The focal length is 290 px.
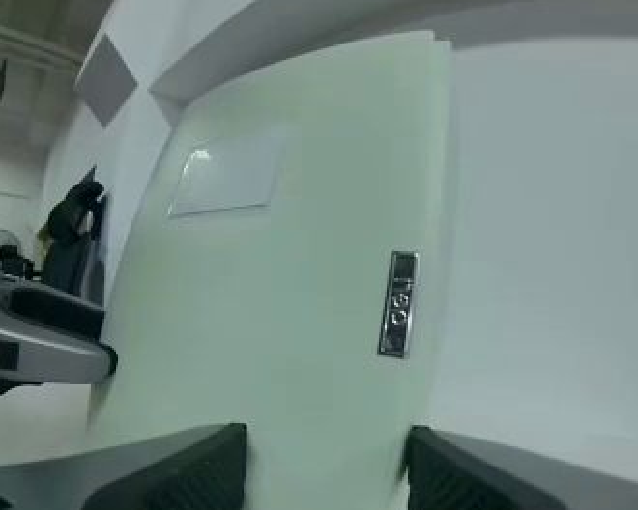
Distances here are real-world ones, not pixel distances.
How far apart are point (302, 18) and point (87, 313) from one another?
66.3 centimetres

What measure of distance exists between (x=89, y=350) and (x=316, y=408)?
15.0 centimetres

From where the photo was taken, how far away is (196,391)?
0.372 feet

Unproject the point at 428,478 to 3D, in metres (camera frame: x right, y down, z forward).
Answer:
(0.032, 0.065, 0.067)

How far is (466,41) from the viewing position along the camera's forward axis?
40.1 centimetres

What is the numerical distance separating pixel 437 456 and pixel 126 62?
3.665 feet

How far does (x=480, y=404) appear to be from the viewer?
0.328 m

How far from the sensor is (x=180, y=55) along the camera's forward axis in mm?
663

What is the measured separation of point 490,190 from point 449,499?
39.8 centimetres

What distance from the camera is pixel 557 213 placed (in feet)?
1.009

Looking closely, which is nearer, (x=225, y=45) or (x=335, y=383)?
(x=335, y=383)

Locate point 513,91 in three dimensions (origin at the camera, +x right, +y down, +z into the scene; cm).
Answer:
(27.8, -24.6, 35.3)

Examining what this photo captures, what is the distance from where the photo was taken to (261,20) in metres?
0.551

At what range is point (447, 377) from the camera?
36.1cm

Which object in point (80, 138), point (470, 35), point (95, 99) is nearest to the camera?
point (470, 35)

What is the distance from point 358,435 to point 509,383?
345 millimetres

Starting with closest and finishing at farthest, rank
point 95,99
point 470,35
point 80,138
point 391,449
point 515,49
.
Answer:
1. point 391,449
2. point 515,49
3. point 470,35
4. point 95,99
5. point 80,138

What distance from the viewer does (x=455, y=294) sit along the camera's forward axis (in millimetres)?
374

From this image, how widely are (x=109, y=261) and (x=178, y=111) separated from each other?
52.1 centimetres

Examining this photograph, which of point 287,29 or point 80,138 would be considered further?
point 80,138

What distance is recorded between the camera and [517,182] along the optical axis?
1.124 feet

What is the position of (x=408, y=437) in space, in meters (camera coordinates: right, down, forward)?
(0.029, 0.058, 0.080)

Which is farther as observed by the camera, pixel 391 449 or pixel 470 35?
pixel 470 35
